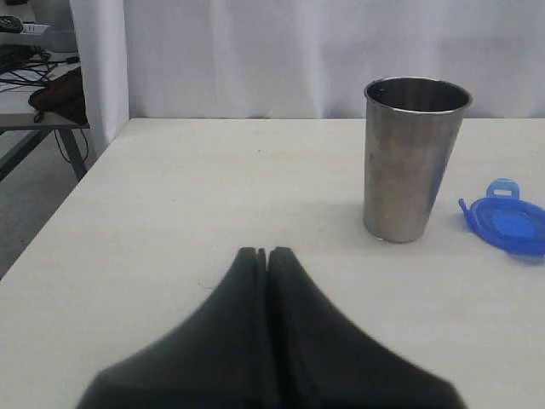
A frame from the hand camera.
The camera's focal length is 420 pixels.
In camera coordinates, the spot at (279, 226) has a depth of 17.2 inches.
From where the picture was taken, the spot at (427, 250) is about 15.8 inches away.
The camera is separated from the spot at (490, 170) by 20.5 inches.
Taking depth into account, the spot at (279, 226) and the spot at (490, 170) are 11.1 inches apart.
